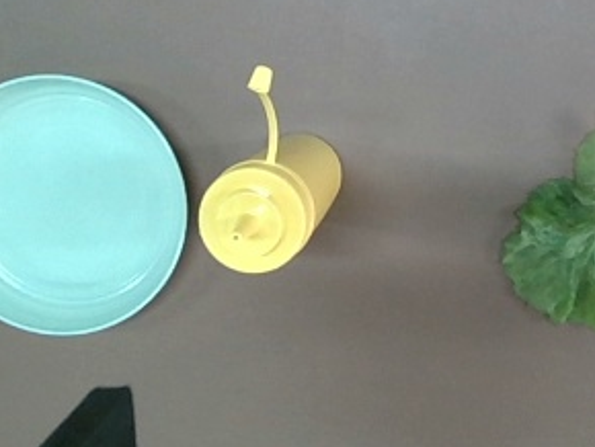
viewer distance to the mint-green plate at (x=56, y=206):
64.8 centimetres.
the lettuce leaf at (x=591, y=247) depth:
57.4 centimetres.
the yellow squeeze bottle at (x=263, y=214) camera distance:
45.2 centimetres.
